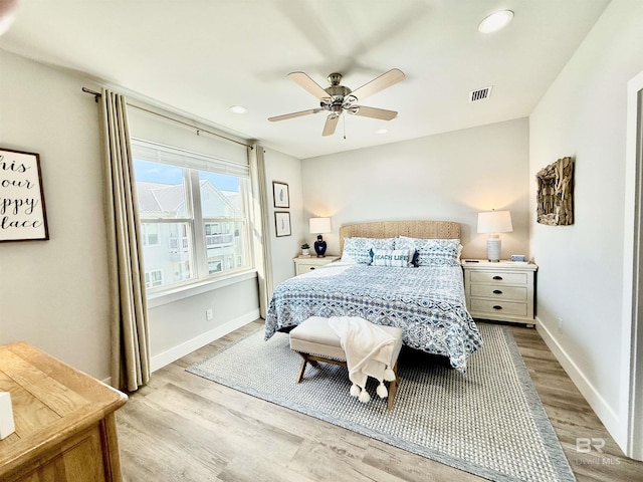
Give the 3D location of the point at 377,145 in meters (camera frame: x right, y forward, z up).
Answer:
(0.89, 4.34, 1.54)

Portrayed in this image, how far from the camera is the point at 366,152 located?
4449 millimetres

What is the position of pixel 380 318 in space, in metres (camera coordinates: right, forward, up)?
(0.50, 2.30, -0.66)

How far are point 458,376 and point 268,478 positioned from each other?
5.44 ft

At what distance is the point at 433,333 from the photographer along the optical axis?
211 cm

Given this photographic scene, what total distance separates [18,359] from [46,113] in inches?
68.1

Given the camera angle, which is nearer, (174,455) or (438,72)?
(174,455)

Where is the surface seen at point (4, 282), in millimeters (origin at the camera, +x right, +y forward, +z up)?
(-2063, 1764, -271)

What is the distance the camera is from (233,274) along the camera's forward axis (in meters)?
3.60

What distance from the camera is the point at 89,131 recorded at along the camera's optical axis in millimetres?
2170

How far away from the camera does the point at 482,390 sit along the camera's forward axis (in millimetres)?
2082

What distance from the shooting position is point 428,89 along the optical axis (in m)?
2.53

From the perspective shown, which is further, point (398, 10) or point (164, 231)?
point (164, 231)

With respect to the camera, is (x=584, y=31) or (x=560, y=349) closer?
(x=584, y=31)

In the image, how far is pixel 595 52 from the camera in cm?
178

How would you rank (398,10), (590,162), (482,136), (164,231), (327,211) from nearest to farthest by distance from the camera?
1. (398,10)
2. (590,162)
3. (164,231)
4. (482,136)
5. (327,211)

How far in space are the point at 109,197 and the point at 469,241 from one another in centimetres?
420

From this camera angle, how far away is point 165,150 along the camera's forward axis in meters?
2.81

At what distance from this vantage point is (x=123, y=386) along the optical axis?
2.31 meters

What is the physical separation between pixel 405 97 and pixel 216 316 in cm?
322

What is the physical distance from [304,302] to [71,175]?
2145 mm

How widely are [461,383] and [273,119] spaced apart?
2734mm

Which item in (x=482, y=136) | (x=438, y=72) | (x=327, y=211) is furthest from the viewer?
(x=327, y=211)
